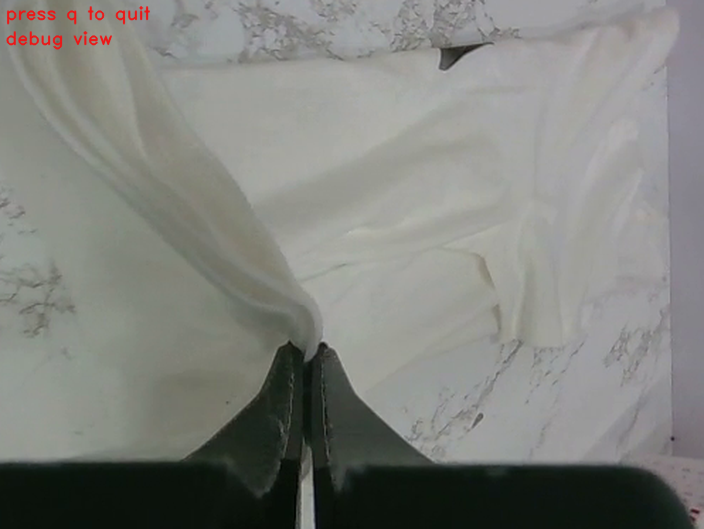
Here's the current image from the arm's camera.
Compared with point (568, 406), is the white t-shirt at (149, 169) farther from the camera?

No.

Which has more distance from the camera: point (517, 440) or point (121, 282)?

point (517, 440)

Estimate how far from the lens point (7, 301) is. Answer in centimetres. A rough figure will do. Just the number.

22

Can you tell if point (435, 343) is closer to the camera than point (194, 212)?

No.

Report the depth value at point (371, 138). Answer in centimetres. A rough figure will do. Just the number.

33

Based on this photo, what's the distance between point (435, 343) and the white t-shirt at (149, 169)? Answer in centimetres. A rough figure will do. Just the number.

24

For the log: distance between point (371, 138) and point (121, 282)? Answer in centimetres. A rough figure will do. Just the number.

17

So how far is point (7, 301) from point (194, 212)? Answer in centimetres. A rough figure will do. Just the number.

10

